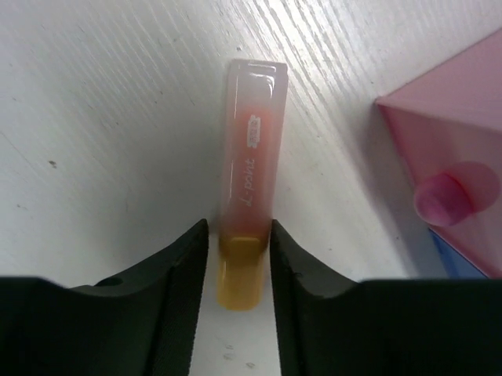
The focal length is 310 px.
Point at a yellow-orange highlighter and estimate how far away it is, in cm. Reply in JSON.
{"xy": [256, 89], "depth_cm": 12.6}
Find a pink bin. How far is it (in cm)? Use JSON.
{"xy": [443, 117], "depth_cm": 9.1}
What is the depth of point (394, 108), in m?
0.120
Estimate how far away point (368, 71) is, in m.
0.126
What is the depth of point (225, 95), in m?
0.127
